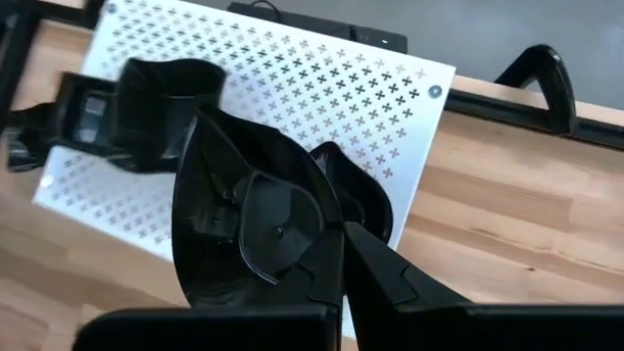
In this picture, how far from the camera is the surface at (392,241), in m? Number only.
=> 0.243
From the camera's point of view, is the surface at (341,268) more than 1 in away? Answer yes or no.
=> Yes
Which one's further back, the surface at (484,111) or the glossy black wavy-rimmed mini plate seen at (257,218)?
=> surface at (484,111)
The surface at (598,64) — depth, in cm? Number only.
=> 105.7
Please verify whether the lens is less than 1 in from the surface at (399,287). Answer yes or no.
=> No
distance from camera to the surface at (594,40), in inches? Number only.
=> 42.8
